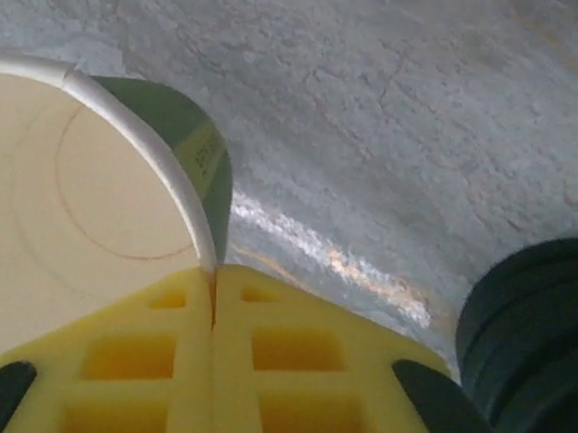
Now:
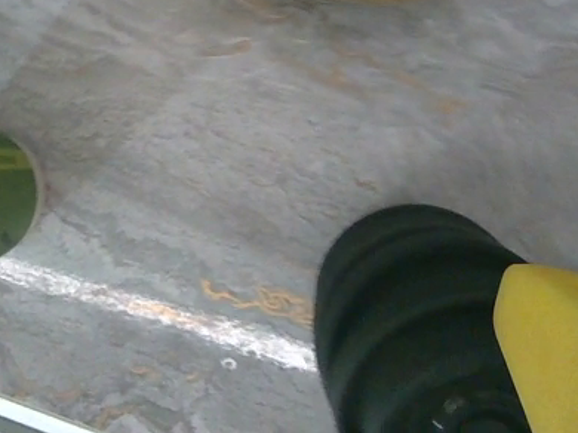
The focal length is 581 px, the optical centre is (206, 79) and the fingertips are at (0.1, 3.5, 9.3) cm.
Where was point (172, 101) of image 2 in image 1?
[356, 32]
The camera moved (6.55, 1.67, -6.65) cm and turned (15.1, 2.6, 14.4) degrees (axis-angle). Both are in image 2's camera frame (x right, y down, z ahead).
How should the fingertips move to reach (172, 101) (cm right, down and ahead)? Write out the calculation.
Match in image 1: (356, 32)
Lens distortion: small
Corrected for the turn = (356, 32) rotated by (-15.1, -2.6, -14.4) degrees = (332, 152)
Shift in x = 332 - 172 = 160 px
Pixels from centre = 332 - 206 = 126 px
Depth = (focal length · move right - pixels from centre · move ahead) / shift = (581 · 6.55 - 126 · (-6.65)) / 160 = (3805.55 - (-837.9)) / 160 = 4643.45 / 160 = 29.0 cm
Right of the camera = (x - centre x) · depth / focal length = (172 - 206) · 29.0 / 581 = -1.7 cm
Down from the camera = (y - centre y) · depth / focal length = (101 - 79) · 29.0 / 581 = 1.1 cm
From the fingertips = (right, down, depth) - fingertips = (-1.7, 1.1, 29.0) - (0.1, 3.5, 9.3) = (-1.8, -2.4, 19.7) cm
Between the fingers? no
